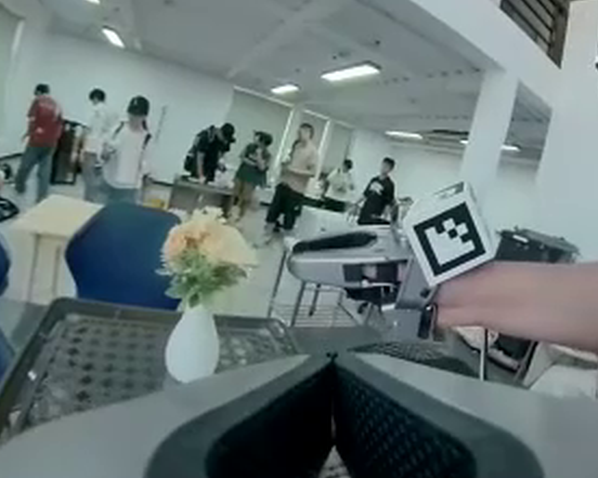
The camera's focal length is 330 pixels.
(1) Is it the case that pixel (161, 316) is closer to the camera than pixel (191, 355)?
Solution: No
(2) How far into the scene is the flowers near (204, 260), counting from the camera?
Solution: 57.8 centimeters
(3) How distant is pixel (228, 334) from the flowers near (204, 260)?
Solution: 37.3 centimeters
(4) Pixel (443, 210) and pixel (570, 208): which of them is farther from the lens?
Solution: Pixel (570, 208)
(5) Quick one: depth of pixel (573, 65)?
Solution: 236.2 centimeters
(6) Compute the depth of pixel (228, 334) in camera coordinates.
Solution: 87.9 centimeters
